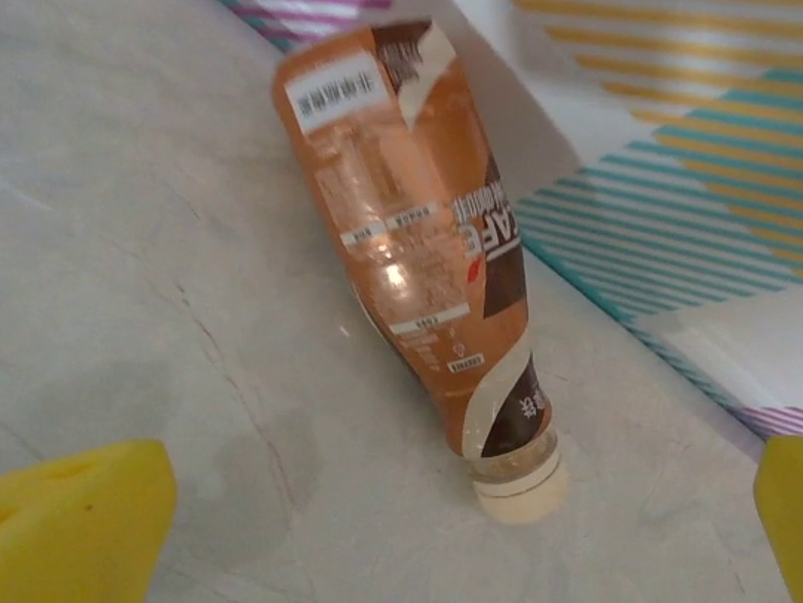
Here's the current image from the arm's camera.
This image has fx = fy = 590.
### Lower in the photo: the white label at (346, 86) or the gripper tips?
the gripper tips

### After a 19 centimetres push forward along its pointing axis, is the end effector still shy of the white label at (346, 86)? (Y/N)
N

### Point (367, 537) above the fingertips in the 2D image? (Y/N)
N

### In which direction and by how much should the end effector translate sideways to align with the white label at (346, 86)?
left: 1.2 inches

